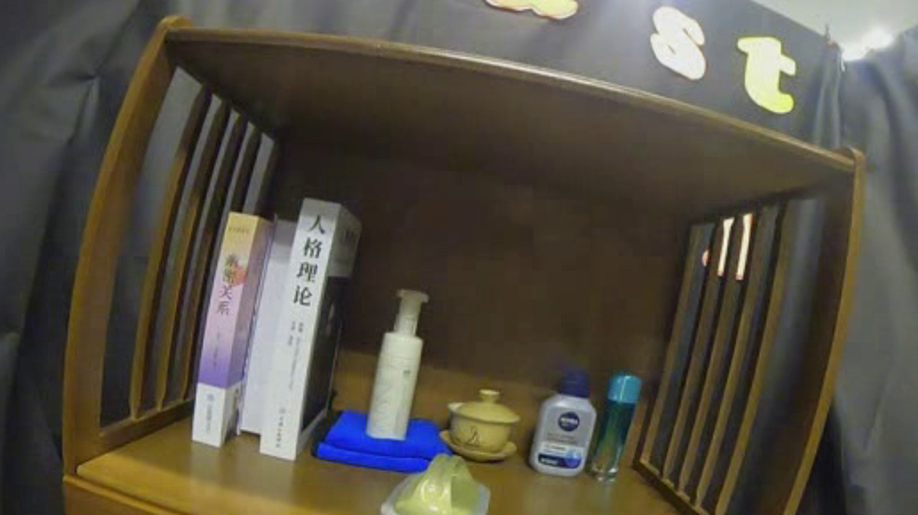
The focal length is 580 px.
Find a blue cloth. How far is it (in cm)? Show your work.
Pixel: (350, 448)
Edge pixels: (326, 435), (447, 450)
Span in pixels = sqrt((447 - 326)**2 + (450 - 435)**2) = 122 px
Actual span ~ 11.8 cm
Depth = focal length * actual span / span in pixels = 580 * 11.8 / 122 = 56.1 cm
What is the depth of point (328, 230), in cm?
48.7
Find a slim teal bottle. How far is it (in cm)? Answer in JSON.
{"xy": [619, 403], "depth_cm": 62.8}
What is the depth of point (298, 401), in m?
0.491
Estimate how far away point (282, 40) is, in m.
0.340
